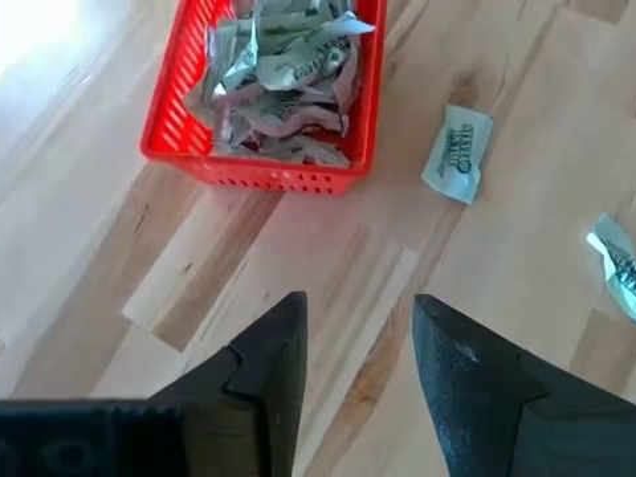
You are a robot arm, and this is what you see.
lateral correction for the basket at 264,100: left 4.7 cm
fingers-to-basket at 264,100 vertical offset, gripper frame: up 4.8 cm
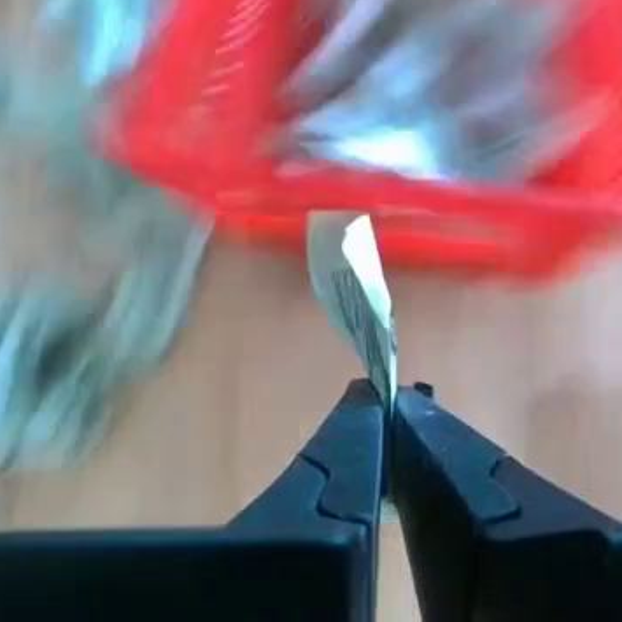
lateral correction for the basket at 416,134: right 1.7 cm
fingers-to-basket at 416,134 vertical offset, gripper frame: up 4.3 cm
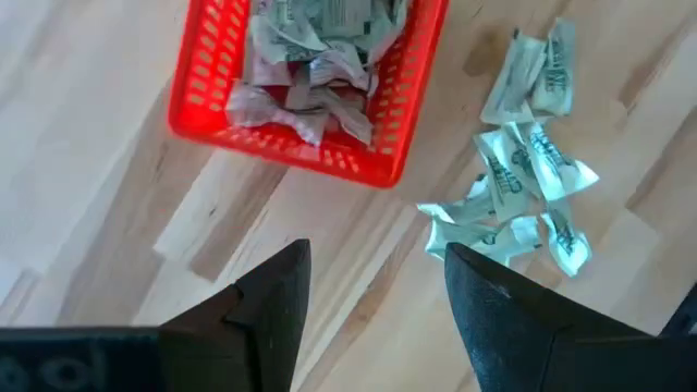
lateral correction for the basket at 310,93: left 3.4 cm
fingers-to-basket at 310,93 vertical offset, gripper frame: up 4.3 cm
